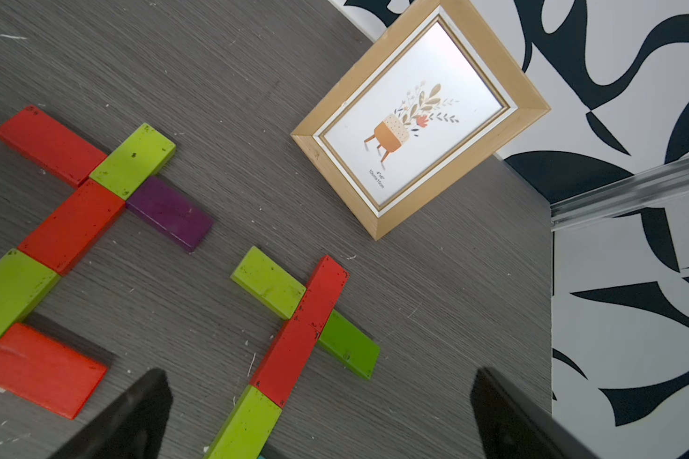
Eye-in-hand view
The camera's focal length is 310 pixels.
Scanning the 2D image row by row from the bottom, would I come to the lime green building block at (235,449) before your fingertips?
yes

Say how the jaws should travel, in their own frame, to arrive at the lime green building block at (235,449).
left by 6.3 centimetres, down by 14.9 centimetres, forward by 6.0 centimetres

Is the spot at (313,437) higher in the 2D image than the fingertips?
no

